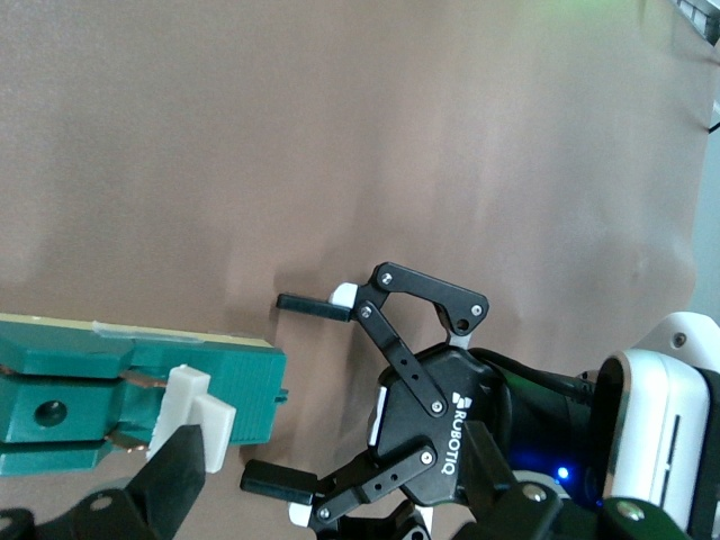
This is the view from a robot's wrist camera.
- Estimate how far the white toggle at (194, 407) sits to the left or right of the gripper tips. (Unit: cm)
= 4.7 to the left
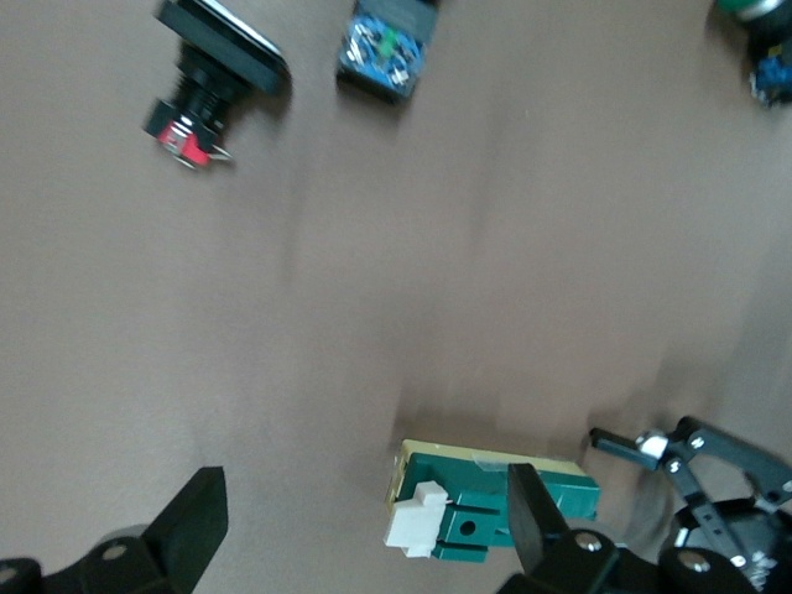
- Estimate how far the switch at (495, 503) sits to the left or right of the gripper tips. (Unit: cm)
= 6.2 to the right
